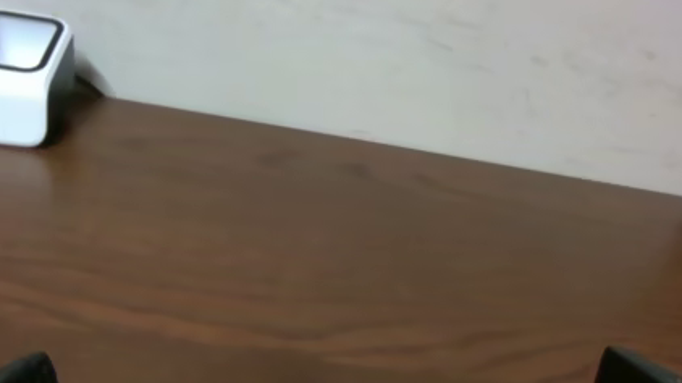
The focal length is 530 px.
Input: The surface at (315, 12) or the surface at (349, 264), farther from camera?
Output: The surface at (315, 12) is farther.
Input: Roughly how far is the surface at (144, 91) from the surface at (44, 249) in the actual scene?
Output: It comes to 250 millimetres.
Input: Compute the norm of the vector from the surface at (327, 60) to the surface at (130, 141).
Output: ~205 millimetres
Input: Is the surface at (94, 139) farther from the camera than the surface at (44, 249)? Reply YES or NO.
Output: YES
